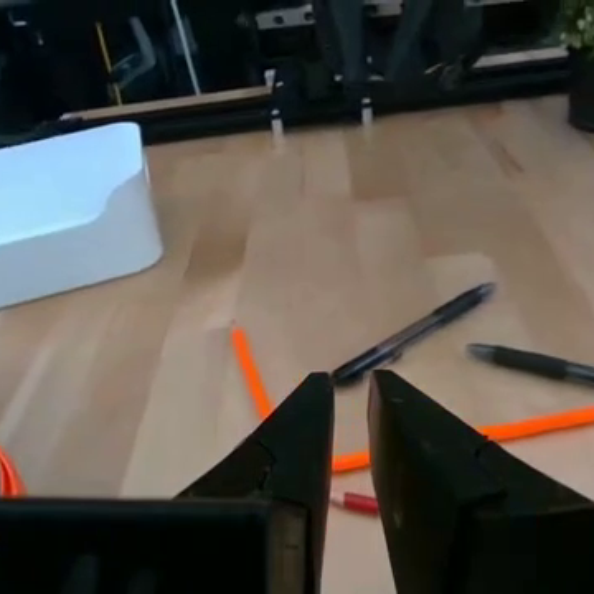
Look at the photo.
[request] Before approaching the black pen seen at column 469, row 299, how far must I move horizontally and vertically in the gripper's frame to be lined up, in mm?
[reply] 97mm to the right and 62mm down
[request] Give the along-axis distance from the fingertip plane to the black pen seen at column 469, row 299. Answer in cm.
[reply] 23.2cm
